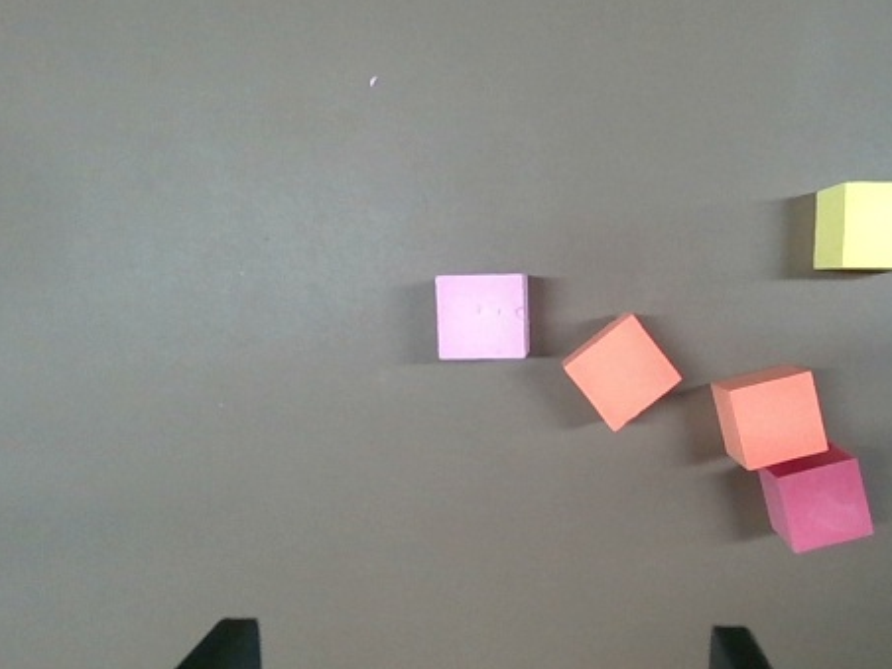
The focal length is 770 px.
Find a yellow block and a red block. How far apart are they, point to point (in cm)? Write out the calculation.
Yellow block: at (875, 225), depth ~ 53.0 cm
Red block: at (814, 498), depth ~ 55.3 cm
Gap in the image plane ~ 19.7 cm
Depth gap = 55.3 - 53.0 = 2.3 cm
Total distance = sqrt(gap in the image plane**2 + depth gap**2) = sqrt(19.7**2 + 2.3**2) = 19.8 cm
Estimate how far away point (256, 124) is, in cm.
58.9
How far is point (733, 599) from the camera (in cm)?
62.3
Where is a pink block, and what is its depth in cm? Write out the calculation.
Pixel: (485, 315)
Opposite edges: (435, 318), (528, 315)
Apparent size = sqrt((528 - 435)**2 + (318 - 315)**2) = 93 px
Actual size ~ 6.6 cm
Depth = focal length * actual size / apparent size = 770 * 6.6 / 93 = 54.6 cm
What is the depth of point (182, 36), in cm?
58.3
